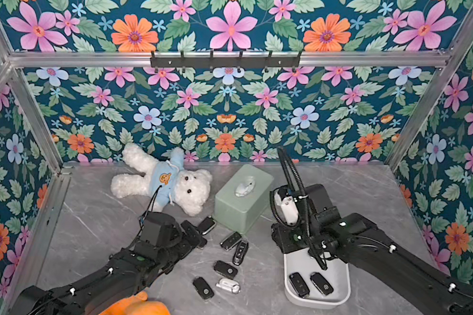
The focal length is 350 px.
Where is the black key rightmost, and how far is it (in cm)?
(319, 281), 93.7 cm
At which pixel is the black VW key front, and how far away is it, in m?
(205, 292), 0.919 m
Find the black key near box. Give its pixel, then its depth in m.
(300, 287), 0.921 m
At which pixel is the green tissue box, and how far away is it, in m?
(246, 193), 1.048 m
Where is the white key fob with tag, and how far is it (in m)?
(233, 286), 0.931 m
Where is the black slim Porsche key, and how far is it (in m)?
(241, 248), 0.996 m
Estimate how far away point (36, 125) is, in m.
1.11
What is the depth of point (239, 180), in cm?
106.7
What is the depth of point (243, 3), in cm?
85.1
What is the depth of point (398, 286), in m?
0.52
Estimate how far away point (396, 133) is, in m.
1.16
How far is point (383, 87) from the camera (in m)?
1.04
